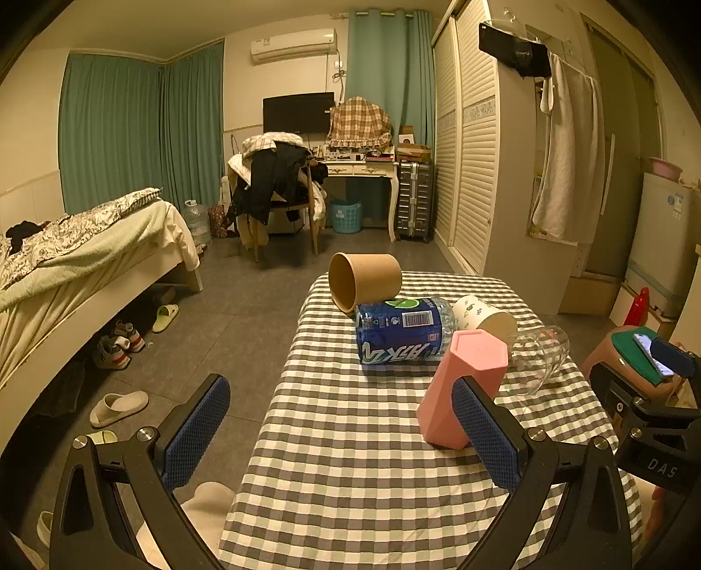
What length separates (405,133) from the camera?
2.220 metres

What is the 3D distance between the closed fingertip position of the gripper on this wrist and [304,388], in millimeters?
161

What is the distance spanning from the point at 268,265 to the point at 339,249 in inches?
23.79

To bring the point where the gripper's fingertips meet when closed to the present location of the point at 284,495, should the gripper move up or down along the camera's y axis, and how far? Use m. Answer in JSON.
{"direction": "down", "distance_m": 0.119}

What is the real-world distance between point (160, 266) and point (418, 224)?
2027 millimetres

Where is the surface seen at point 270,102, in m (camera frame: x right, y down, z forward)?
(-0.724, -2.045, 2.189)

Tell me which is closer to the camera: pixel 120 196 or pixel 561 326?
pixel 561 326

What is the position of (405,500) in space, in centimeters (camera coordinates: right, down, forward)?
(5.0, 15.6, 16.3)

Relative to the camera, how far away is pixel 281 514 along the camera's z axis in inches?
6.05

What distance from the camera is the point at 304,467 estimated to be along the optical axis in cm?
19.4

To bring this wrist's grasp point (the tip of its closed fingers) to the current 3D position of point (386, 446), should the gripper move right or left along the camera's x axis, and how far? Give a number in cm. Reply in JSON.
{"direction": "right", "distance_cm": 4.0}

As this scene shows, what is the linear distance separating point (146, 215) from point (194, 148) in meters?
2.362

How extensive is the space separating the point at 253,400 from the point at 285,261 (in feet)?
4.168

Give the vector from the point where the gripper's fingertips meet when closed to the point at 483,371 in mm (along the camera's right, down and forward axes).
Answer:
(100, 15, 34)

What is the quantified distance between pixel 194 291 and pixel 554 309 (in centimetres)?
226.5

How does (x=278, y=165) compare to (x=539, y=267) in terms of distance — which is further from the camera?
(x=278, y=165)

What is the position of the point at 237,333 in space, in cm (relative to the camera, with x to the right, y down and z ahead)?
(-49.0, 15.7, 121.4)

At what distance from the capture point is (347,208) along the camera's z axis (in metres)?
2.451

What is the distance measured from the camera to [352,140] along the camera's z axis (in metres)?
2.185

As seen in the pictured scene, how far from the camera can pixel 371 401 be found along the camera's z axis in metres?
0.259

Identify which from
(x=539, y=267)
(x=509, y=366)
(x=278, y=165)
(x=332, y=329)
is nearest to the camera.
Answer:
(x=509, y=366)

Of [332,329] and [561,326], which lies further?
[561,326]

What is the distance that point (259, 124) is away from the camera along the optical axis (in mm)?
2378

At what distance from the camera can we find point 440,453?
0.200 metres

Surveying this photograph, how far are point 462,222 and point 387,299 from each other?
158.1 cm

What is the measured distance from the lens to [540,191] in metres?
0.961

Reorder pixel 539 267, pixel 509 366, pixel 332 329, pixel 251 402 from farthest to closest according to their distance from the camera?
pixel 539 267 → pixel 251 402 → pixel 332 329 → pixel 509 366
